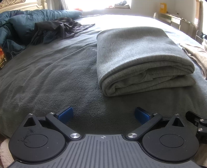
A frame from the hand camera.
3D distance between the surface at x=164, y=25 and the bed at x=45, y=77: 1111 millimetres.
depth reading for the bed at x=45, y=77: 207 millimetres.
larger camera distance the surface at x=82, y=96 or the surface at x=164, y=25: The surface at x=164, y=25.
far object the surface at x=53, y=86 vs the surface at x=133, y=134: The surface at x=53, y=86.
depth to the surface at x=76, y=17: 1085 millimetres.
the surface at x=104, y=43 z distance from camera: 215 millimetres.
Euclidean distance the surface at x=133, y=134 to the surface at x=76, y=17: 1477 millimetres.
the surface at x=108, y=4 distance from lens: 1782 millimetres.
